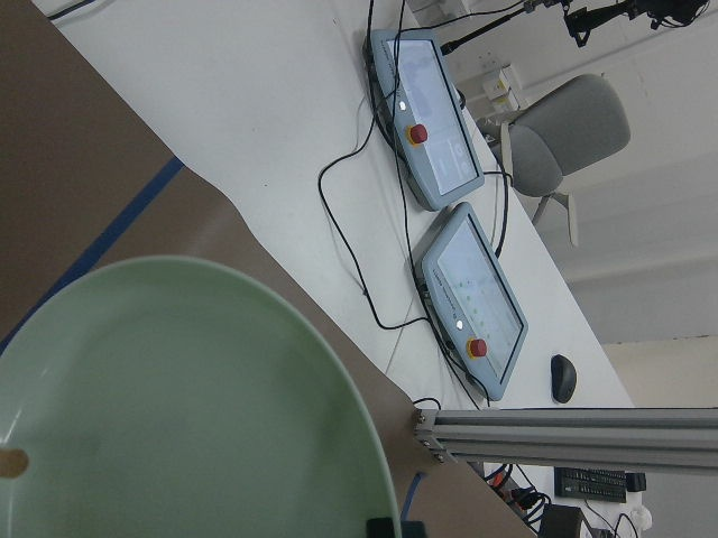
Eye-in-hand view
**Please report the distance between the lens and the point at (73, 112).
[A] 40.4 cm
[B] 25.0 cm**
[A] 40.4 cm

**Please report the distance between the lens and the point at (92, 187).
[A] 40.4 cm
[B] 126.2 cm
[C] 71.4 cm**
[A] 40.4 cm

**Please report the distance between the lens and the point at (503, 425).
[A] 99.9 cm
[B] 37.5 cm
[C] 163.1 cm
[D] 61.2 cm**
[D] 61.2 cm

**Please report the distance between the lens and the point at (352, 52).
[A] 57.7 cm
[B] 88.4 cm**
[B] 88.4 cm

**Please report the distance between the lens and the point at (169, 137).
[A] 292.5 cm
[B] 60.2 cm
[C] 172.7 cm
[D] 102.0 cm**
[B] 60.2 cm

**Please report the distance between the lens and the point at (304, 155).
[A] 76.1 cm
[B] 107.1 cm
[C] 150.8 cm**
[A] 76.1 cm

